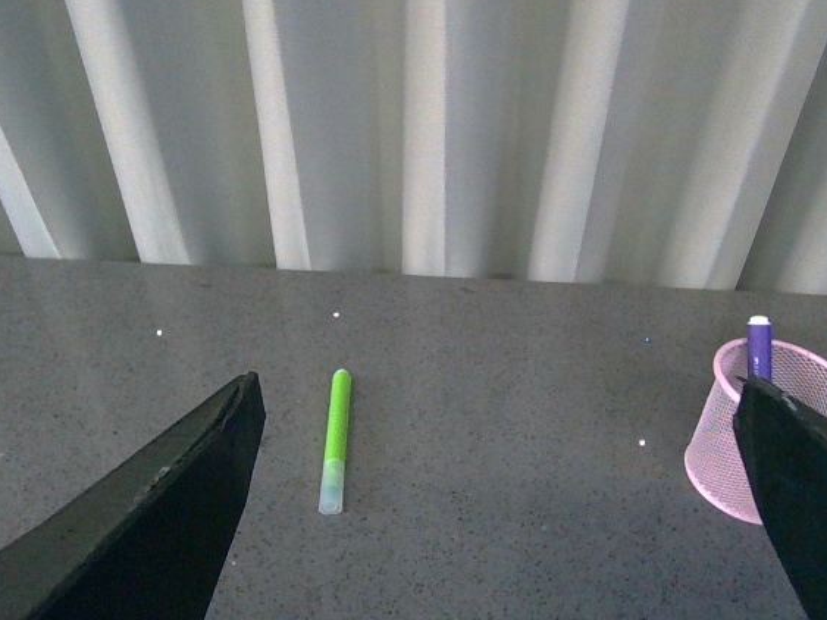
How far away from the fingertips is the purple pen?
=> The purple pen is located 36.8 cm from the end effector's fingertips.
